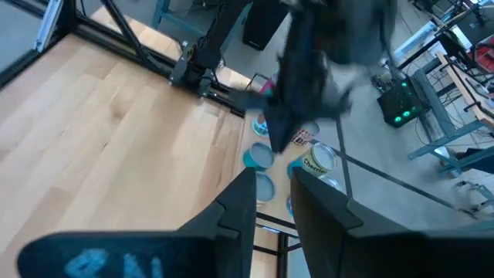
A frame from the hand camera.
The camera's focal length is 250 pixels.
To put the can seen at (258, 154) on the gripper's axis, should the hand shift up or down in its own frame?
It's down.
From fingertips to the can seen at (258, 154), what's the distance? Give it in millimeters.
Around 428 mm to the can seen at (258, 154).
